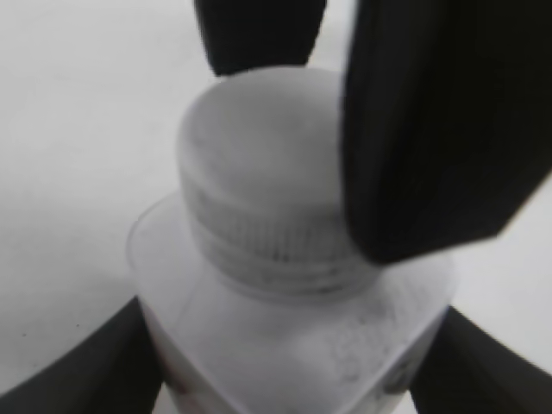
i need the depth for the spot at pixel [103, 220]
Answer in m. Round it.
0.17 m.
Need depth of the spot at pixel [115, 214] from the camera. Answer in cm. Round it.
17 cm.
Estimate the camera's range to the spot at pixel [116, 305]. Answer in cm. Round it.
15 cm.
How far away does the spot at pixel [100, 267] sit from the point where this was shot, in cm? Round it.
15 cm.
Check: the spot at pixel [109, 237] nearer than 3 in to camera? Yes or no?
No.
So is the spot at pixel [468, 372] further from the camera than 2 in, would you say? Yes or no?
Yes.
